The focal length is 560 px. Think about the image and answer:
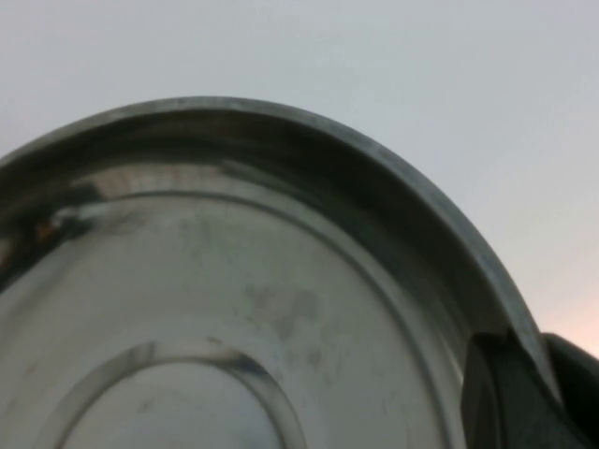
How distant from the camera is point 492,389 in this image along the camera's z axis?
0.300ft

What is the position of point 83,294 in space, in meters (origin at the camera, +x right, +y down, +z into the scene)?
(-0.077, 0.023, 0.206)

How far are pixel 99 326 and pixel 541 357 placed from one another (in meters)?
0.155

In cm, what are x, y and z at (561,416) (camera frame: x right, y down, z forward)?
(3.7, 2.6, 8.0)

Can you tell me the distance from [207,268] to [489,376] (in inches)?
4.91

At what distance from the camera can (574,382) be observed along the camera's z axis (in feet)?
0.304

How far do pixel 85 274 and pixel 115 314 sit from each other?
0.019 metres

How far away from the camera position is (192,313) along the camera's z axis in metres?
0.201

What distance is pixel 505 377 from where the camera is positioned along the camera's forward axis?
0.300ft

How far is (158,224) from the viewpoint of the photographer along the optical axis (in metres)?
0.208

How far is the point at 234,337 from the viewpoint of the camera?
198 mm

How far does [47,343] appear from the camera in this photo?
0.670ft

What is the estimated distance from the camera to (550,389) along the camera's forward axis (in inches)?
3.53

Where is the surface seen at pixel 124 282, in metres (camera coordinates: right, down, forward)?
(-0.062, 0.018, 0.206)

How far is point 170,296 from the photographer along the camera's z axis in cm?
20.3

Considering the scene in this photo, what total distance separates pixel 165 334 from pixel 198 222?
4.2 cm
